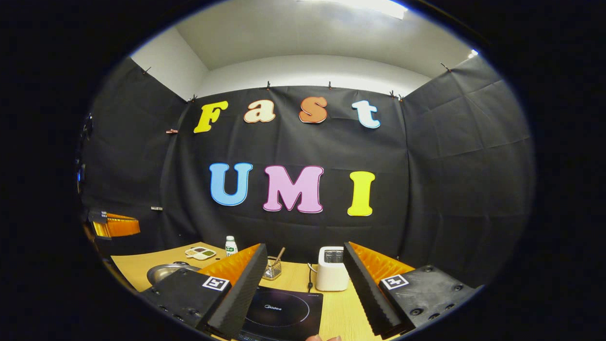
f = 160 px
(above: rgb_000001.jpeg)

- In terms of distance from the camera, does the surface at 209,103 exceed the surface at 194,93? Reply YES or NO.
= NO
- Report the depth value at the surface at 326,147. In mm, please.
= 992
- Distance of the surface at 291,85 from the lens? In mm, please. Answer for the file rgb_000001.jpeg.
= 1148
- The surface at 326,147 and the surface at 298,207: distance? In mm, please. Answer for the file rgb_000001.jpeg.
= 469
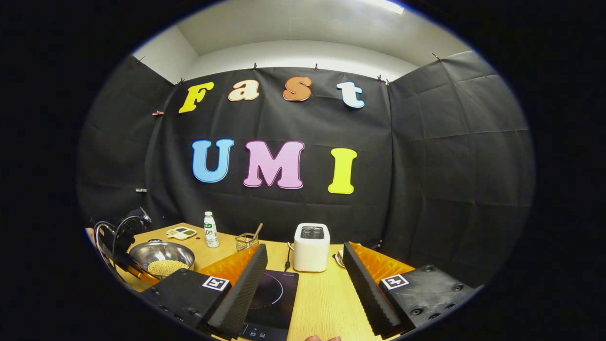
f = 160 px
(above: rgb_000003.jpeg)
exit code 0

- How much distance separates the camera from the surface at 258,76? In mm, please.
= 984
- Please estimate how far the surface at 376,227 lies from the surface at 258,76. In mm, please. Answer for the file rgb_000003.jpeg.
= 1544
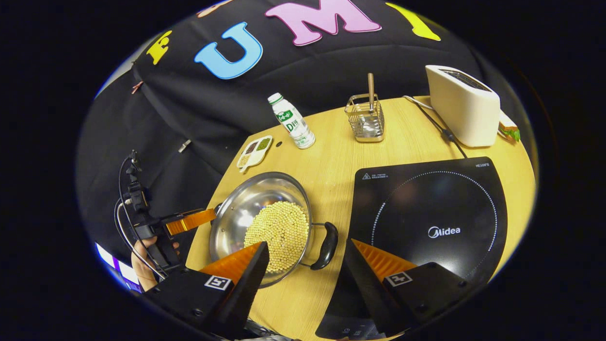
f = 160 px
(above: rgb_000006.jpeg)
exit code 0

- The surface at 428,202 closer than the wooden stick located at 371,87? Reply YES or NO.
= YES
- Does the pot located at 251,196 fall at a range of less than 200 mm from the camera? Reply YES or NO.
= NO
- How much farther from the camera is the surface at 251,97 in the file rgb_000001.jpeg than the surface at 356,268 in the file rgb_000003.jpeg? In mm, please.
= 1001
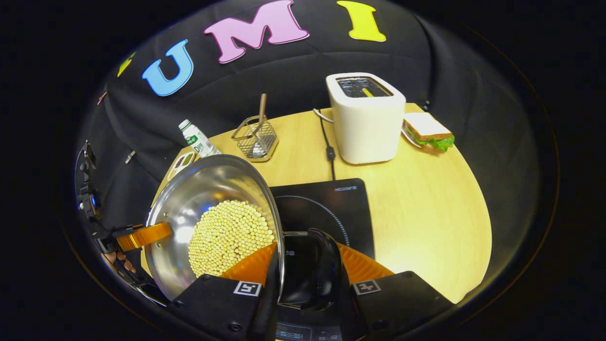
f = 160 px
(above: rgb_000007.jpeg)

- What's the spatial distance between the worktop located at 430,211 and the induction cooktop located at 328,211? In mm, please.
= 194
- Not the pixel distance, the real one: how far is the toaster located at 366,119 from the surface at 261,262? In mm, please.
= 247
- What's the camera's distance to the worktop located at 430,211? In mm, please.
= 204
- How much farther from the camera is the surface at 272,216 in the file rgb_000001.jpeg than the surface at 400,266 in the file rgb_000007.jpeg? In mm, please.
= 751
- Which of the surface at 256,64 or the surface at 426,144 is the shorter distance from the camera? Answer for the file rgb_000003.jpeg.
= surface at 426,144
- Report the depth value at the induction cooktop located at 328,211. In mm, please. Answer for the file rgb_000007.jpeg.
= 222
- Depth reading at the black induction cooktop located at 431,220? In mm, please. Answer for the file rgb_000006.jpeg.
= 149
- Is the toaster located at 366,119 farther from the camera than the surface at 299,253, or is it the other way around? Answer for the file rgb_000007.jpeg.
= toaster located at 366,119
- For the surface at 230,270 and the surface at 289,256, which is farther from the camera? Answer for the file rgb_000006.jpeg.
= surface at 289,256
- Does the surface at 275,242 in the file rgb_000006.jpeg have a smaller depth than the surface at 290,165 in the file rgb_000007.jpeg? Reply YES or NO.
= YES
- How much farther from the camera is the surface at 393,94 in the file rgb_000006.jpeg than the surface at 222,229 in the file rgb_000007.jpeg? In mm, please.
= 327
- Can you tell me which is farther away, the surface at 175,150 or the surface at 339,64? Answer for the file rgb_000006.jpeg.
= surface at 175,150
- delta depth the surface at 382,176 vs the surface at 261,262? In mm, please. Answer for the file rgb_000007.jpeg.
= 189
